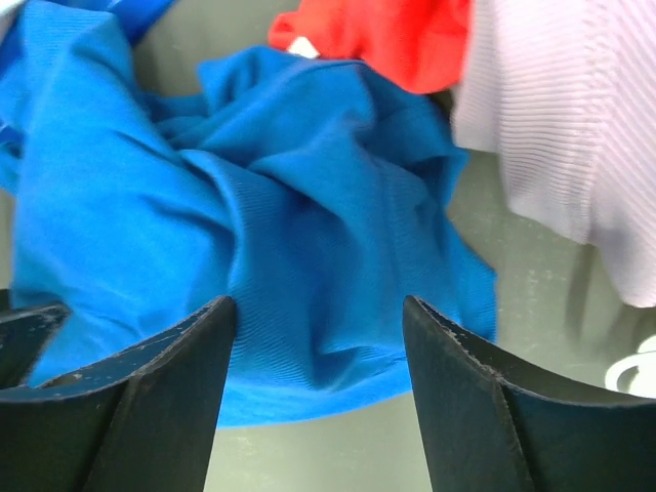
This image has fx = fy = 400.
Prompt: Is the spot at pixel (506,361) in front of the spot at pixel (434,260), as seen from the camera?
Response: yep

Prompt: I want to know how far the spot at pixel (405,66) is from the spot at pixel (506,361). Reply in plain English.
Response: It's about 13 centimeters.

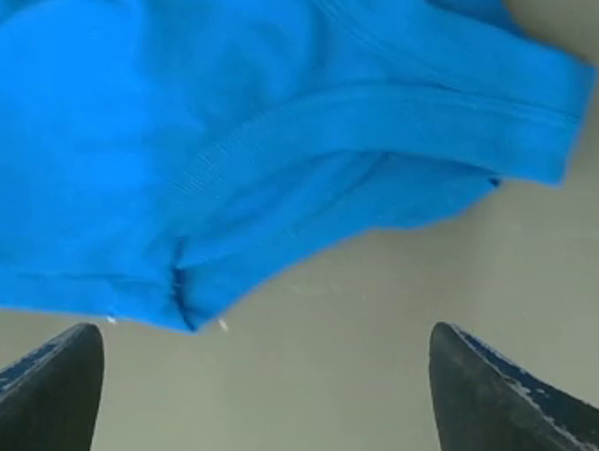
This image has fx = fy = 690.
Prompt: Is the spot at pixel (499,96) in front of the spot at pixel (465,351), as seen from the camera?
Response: nope

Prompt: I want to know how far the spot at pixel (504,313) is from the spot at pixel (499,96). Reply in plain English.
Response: It's about 9 centimeters.

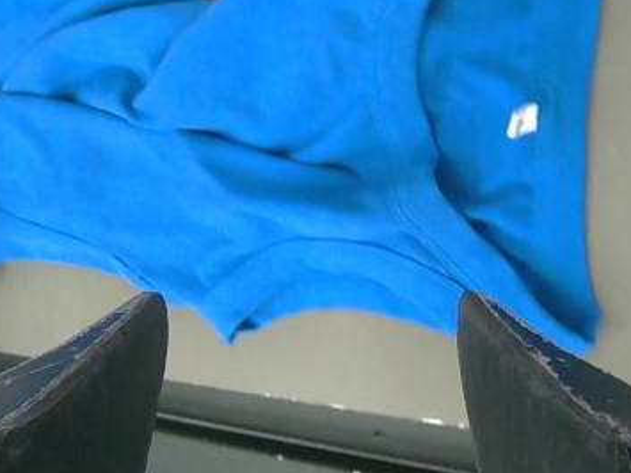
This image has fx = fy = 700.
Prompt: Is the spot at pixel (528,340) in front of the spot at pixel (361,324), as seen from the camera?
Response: yep

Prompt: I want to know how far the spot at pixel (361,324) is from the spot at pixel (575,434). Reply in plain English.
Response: It's about 30 centimeters.

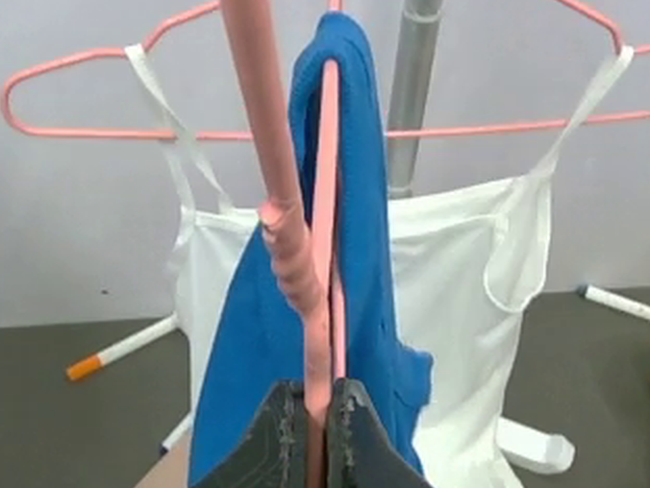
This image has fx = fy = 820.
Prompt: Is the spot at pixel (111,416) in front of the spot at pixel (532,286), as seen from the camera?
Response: nope

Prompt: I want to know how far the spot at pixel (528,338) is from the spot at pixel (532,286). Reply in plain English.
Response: It's about 28 centimeters.

